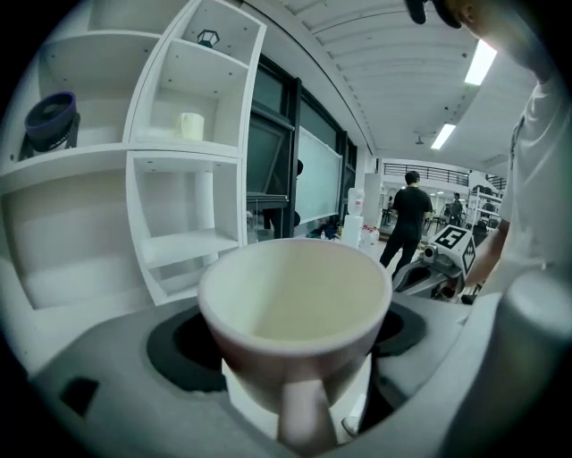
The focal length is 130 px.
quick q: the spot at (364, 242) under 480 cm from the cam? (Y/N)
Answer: Y
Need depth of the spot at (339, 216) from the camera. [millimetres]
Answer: 2890 mm
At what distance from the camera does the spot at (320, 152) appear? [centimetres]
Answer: 198.1 cm
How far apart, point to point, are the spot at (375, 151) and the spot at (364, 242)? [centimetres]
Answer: 323.5 cm
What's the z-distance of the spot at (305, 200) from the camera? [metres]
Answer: 1.900 m
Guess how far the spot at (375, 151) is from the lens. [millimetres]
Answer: 3686 mm
